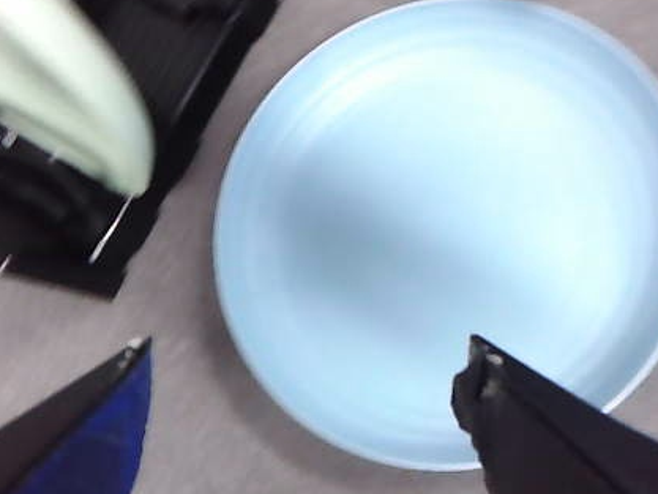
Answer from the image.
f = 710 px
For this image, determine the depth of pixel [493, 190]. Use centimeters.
Approximately 31.8 centimeters.
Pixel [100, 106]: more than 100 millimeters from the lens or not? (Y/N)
Y.
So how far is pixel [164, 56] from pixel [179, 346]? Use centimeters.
Approximately 15.6 centimeters.
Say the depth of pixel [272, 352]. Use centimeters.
Approximately 33.4 centimeters.
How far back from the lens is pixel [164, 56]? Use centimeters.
Approximately 38.4 centimeters.
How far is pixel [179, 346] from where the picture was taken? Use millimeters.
Approximately 364 millimeters.
